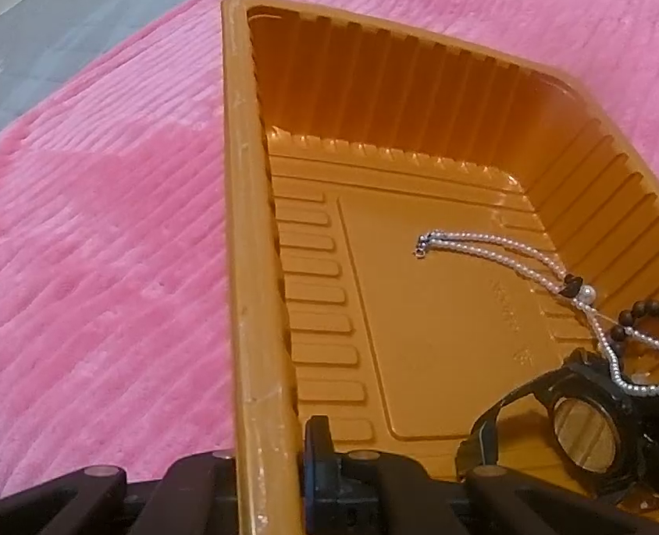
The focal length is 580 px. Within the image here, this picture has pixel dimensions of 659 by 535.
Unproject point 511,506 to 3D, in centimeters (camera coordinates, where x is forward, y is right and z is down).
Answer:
(7.6, 2.7, 3.4)

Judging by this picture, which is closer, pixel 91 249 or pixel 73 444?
pixel 73 444

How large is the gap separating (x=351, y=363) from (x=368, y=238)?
6.5cm

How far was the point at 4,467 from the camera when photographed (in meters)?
0.234

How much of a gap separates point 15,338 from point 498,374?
0.813 ft

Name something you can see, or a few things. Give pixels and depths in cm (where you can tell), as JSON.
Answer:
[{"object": "pink bed", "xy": [65, 228], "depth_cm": 34.8}, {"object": "pearl chain", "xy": [587, 295]}, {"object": "orange tray", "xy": [247, 228], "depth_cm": 14.4}, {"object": "black watch", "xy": [604, 431], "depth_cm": 18.4}]

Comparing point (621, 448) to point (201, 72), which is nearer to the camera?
point (621, 448)

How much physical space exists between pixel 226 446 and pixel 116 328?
0.095 metres

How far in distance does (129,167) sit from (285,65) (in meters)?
0.177

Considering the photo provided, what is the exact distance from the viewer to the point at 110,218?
34.7cm

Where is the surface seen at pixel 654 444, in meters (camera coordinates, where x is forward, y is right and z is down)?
(0.169, 0.111, 0.059)

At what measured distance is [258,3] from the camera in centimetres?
23.6

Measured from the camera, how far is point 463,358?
218 millimetres

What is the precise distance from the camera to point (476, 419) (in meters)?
0.198

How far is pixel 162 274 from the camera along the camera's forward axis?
1.003 ft

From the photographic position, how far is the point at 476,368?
0.709ft

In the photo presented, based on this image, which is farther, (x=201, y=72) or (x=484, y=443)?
(x=201, y=72)

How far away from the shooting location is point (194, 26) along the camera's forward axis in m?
0.567
